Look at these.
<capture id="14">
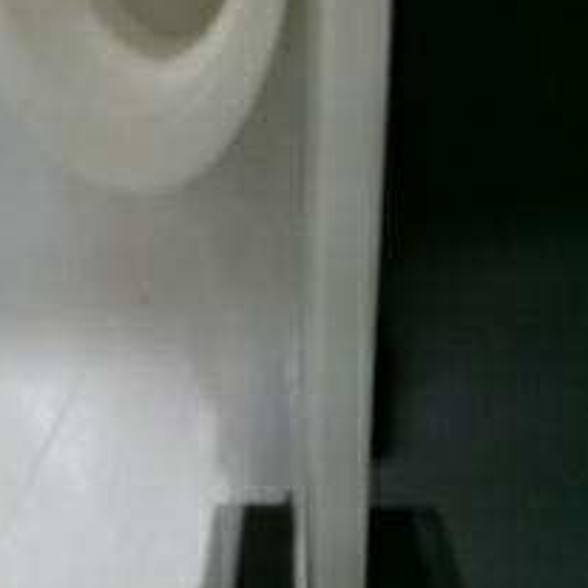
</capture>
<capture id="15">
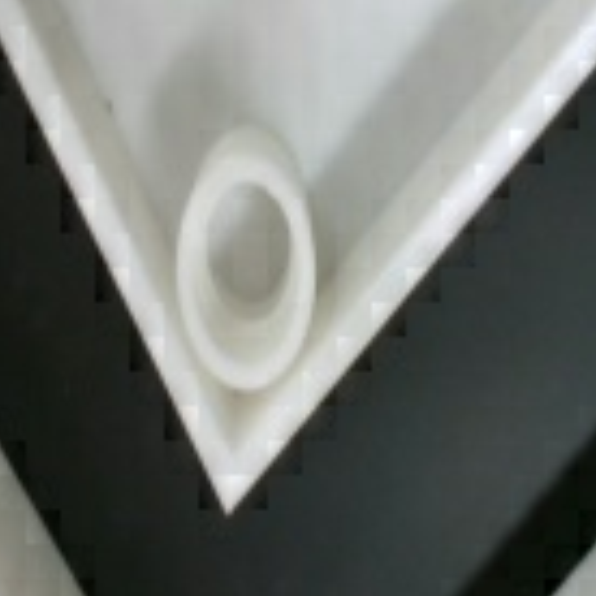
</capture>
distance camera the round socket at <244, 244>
about 188 mm

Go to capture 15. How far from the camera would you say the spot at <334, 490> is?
about 201 mm

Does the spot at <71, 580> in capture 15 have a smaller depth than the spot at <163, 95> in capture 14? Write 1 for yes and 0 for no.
0

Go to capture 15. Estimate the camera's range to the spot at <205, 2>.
about 178 mm

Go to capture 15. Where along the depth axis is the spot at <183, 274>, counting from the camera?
about 163 mm

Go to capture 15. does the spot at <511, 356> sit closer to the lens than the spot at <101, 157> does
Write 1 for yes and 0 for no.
0

